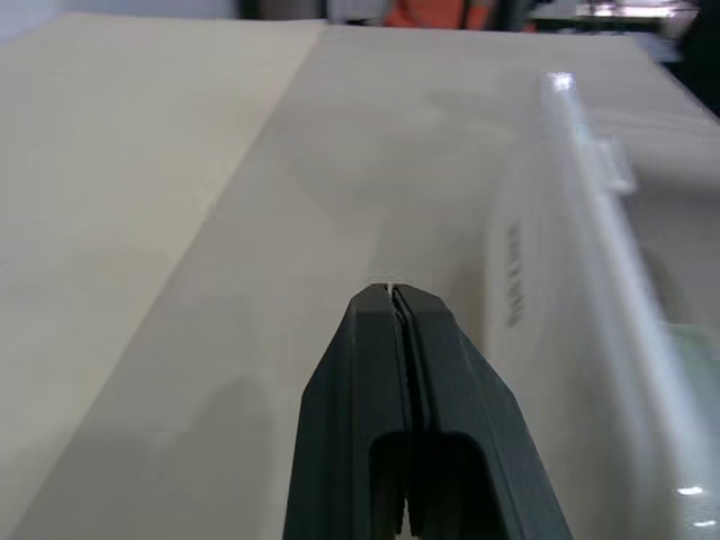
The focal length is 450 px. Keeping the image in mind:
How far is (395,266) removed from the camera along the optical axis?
0.240 metres

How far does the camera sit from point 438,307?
0.256 feet

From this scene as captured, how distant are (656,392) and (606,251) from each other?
0.040 m

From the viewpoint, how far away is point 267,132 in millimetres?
346

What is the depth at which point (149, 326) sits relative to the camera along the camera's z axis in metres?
0.213

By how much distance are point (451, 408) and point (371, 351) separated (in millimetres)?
15

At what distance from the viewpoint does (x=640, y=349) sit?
3.39 inches

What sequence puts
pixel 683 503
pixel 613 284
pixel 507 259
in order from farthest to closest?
pixel 507 259
pixel 613 284
pixel 683 503

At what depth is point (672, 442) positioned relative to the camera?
0.240ft

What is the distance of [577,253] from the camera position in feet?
0.379

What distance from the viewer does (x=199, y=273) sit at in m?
0.238

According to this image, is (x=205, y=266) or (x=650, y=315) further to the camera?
(x=205, y=266)

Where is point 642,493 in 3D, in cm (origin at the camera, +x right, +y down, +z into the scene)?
(4.9, 3.9, 7.6)

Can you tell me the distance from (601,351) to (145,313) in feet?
0.660

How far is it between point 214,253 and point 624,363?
0.213 meters

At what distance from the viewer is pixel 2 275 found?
23.2 cm

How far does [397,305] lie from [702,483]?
0.185 ft

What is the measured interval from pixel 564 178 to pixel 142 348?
0.189 m

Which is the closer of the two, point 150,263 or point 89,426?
point 89,426

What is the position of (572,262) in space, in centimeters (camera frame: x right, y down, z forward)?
(5.6, -0.2, 11.7)

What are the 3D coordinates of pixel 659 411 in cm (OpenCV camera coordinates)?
(5.3, 2.5, 7.7)

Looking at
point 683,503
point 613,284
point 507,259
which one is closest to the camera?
point 683,503
